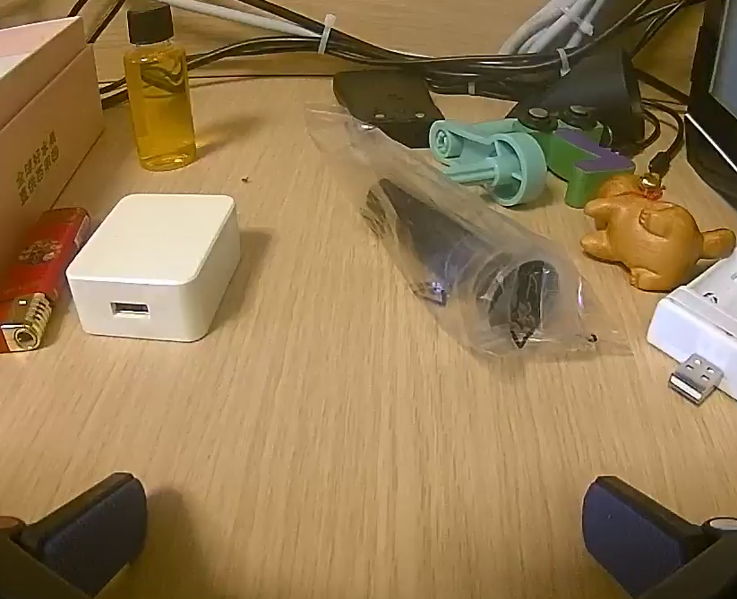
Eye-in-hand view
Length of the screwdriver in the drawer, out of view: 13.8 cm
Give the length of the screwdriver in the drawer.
The screwdriver in the drawer is 13.8 cm long.

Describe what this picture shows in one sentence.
A cluttered wooden desk holds a white USB adapter, a small bottle of yellow liquid, a red lighter, a dark item in a clear plastic bag, a brown animal figurine and other small objects, with cables along the back and two gripper fingers at the bottom.

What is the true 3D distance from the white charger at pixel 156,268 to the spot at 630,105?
24.8cm

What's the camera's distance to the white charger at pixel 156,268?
19.4cm

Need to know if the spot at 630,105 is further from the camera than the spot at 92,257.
yes

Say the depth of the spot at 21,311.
19.9cm

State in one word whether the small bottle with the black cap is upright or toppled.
Upright

